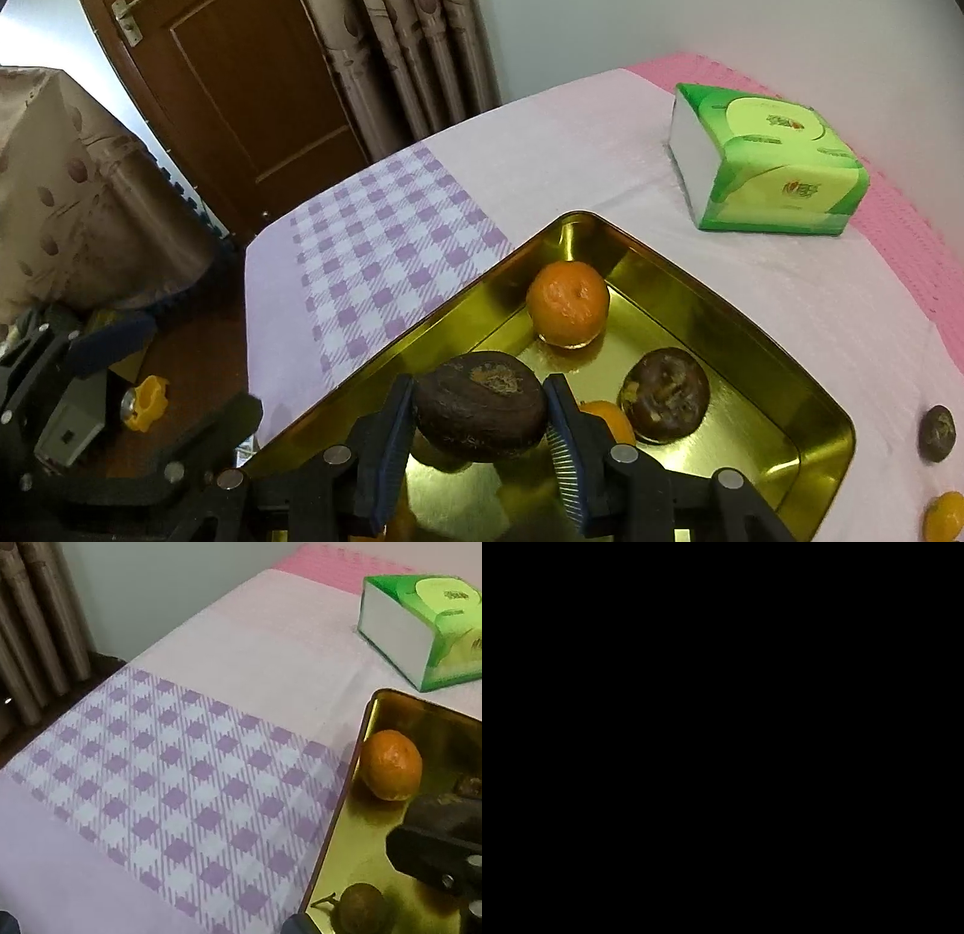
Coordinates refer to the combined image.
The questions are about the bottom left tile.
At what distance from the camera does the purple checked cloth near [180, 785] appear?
Its depth is about 246 mm.
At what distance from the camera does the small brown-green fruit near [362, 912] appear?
Its depth is about 169 mm.
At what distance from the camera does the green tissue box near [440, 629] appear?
Its depth is about 273 mm.
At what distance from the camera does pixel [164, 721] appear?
Its depth is about 286 mm.
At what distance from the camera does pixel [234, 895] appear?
Its depth is about 197 mm.
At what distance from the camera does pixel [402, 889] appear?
Its depth is about 197 mm.
